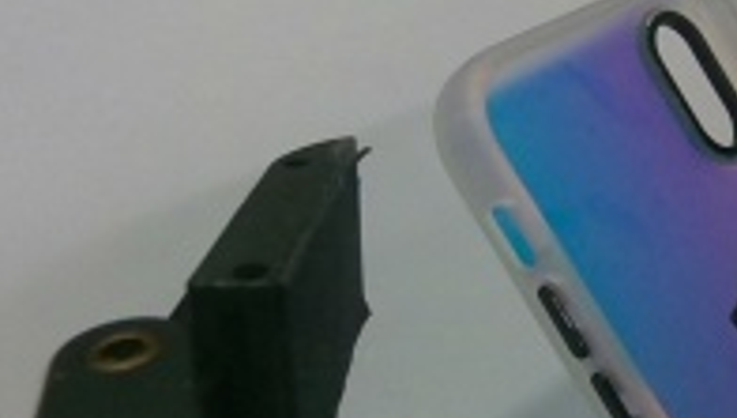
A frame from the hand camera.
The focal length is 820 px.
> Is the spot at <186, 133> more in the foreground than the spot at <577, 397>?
No.
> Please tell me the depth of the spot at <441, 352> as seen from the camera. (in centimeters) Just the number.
21.0
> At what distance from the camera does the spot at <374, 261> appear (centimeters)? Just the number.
22.4
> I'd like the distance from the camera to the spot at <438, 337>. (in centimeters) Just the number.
21.2
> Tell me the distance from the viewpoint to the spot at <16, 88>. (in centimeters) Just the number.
24.2
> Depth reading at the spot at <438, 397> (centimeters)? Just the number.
20.2
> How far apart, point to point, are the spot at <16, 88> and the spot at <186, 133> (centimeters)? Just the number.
4.8
